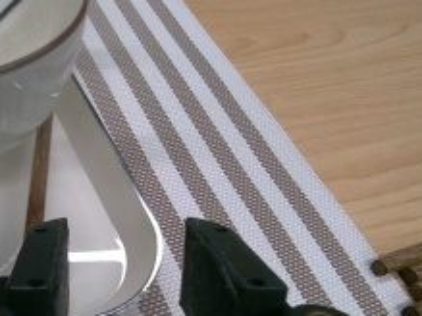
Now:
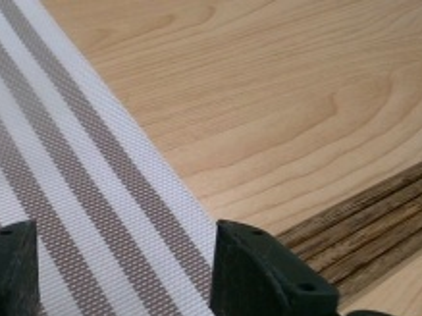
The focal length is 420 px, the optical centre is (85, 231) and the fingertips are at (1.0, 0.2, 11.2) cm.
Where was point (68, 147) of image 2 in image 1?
[221, 138]
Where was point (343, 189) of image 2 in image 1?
out of view
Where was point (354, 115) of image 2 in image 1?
out of view
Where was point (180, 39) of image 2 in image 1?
[314, 57]
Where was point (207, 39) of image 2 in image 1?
[339, 60]
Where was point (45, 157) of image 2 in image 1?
[202, 143]
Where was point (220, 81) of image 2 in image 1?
[354, 100]
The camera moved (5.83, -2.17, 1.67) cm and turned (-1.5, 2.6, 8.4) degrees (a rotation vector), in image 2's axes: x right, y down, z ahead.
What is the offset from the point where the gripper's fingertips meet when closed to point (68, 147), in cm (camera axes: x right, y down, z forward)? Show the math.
In image 1: (221, 138)
Lens distortion: small
Corrected for the turn = (221, 138) rotated by (1.5, -2.6, -8.4) degrees = (185, 110)
Disparity in x = 185 - 68 = 117 px
Pixels from centre = 185 - 85 = 100 px
Depth = (focal length · move right - pixels from centre · move ahead) / disparity = (420 · 5.83 - 100 · 1.67) / 117 = (2448.6 - 167) / 117 = 2281.6 / 117 = 19.5 cm
Right of the camera = (x - centre x) · depth / focal length = (68 - 85) · 19.5 / 420 = -0.8 cm
Down from the camera = (y - centre y) · depth / focal length = (147 - 231) · 19.5 / 420 = -3.9 cm
Offset = (right, down, depth) - fingertips = (-0.8, -3.9, 19.5) - (1.0, 0.2, 11.2) = (-1.8, -4.1, 8.3) cm
Would closing now pinch that exact spot? no
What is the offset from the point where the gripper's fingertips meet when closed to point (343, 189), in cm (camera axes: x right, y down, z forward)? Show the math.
In image 1: out of view, so can't triangulate
Depth ≈ 20.1 cm
Right of the camera ≈ 12.5 cm
Down from the camera ≈ -2.0 cm
Offset = (right, down, depth) - fingertips = (12.5, -2.0, 20.1) - (1.0, 0.2, 11.2) = (11.5, -2.2, 8.9) cm
Would closing now pinch that exact spot? no
